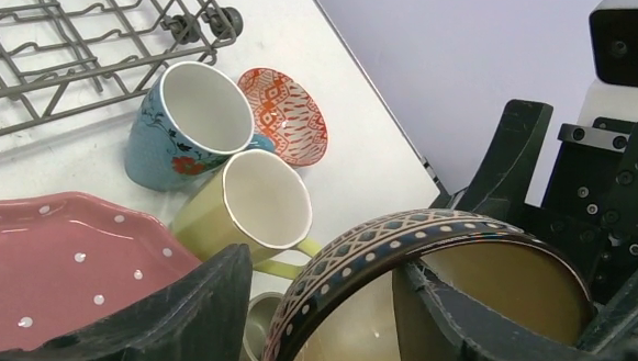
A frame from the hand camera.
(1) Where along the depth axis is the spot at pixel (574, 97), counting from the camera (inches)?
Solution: about 26.9 inches
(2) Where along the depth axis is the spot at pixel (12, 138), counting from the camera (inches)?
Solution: about 14.5 inches
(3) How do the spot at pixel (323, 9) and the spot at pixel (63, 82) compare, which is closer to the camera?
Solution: the spot at pixel (63, 82)
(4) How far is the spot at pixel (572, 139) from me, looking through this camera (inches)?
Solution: about 9.0 inches
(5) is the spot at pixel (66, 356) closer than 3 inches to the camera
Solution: yes
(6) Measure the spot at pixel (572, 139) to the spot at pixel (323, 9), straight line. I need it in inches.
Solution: about 26.6 inches
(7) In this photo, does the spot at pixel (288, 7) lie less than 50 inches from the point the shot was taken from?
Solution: yes
